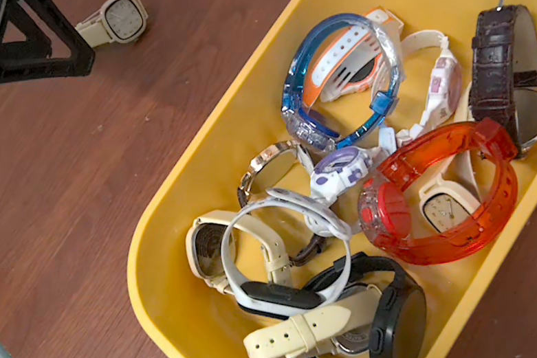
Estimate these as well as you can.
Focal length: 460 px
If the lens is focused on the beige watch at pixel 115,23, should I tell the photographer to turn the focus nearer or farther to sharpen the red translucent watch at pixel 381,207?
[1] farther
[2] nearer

2

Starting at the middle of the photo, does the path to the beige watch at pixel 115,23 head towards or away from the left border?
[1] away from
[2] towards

2

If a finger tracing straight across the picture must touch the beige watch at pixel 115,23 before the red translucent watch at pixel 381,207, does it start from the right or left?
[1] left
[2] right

1

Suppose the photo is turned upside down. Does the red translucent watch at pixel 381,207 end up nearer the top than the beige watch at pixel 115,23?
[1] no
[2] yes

2

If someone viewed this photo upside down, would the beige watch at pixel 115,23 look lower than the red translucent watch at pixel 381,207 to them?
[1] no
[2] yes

2

